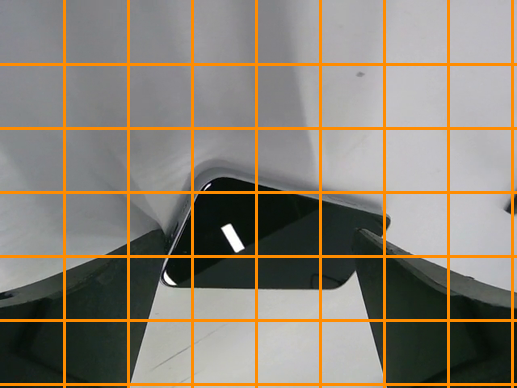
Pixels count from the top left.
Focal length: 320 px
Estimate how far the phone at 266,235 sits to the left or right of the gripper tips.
right 5 millimeters
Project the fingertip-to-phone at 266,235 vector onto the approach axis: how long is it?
14 millimeters
